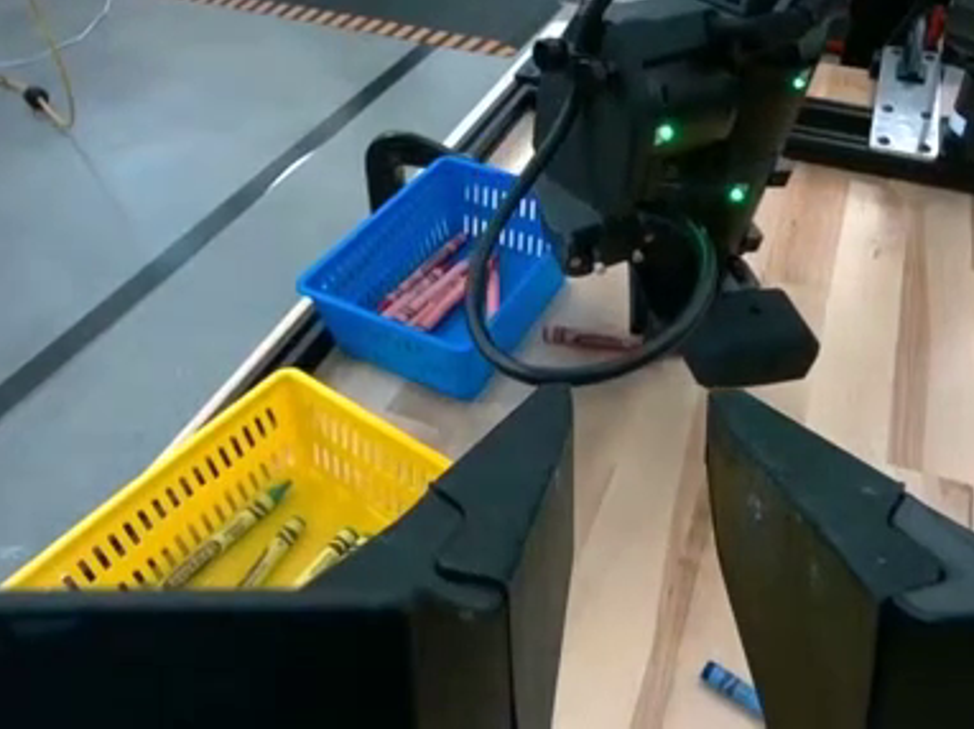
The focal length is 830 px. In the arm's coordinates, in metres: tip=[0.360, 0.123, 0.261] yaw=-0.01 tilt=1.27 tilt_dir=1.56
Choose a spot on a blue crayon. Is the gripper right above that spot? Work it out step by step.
Blue crayon: at (727, 679)
Spot straight below the gripper: below the picture
Gap right in the picture ≈ 0.055 m
Gap up in the picture ≈ 0.096 m
Picture right, in the arm's axes = (cos(yaw), sin(yaw)) = (cos(-0.01), sin(-0.01)) = (1.000, -0.010)
Picture up, in the arm's axes = (-sin(yaw), cos(yaw)) = (0.010, 1.000)
Move = gap right × picture right + gap up × picture up = 0.055 × (1.000, -0.010) + 0.096 × (0.010, 1.000) = (0.056, 0.095) m
New position = tip + move = (0.360, 0.123) + (0.056, 0.095) = (0.416, 0.218) m
Length of the move = √(0.056² + 0.095²) = 0.110 m
Lined up (within 0.02 m)? 0.110 ≥ 0.02, so no
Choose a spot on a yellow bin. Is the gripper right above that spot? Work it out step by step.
Yellow bin: at (291, 434)
Spot straight below the gripper: below the picture
Gap right in the picture ≈ -0.148 m
Gap up in the picture ≈ 0.203 m
Picture right, in the arm's axes = (cos(yaw), sin(yaw)) = (cos(-0.01), sin(-0.01)) = (1.000, -0.010)
Picture up, in the arm's axes = (-sin(yaw), cos(yaw)) = (0.010, 1.000)
Move = gap right × picture right + gap up × picture up = -0.148 × (1.000, -0.010) + 0.203 × (0.010, 1.000) = (-0.146, 0.204) m
New position = tip + move = (0.360, 0.123) + (-0.146, 0.204) = (0.214, 0.327) m
Length of the move = √((-0.146)² + 0.204²) = 0.251 m
Lined up (within 0.02 m)? 0.251 ≥ 0.02, so no
